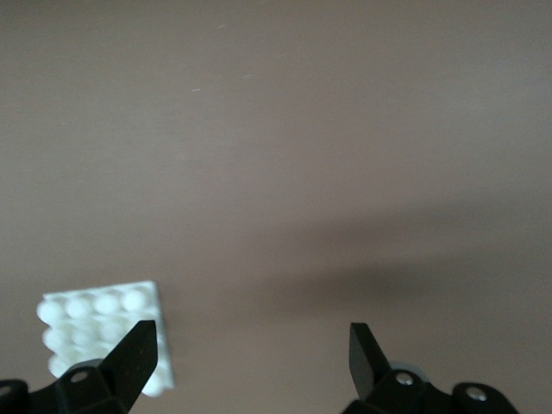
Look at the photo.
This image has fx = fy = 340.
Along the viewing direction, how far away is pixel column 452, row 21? 34.6 cm
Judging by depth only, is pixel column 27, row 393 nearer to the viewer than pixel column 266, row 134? yes
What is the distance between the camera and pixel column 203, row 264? 37.4 cm
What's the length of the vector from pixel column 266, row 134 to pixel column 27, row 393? 30.0 cm
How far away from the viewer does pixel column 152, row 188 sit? 37.2 cm
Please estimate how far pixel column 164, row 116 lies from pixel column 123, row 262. 17.2 cm
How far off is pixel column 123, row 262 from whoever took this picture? 37.9 cm
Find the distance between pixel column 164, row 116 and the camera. 36.6 cm
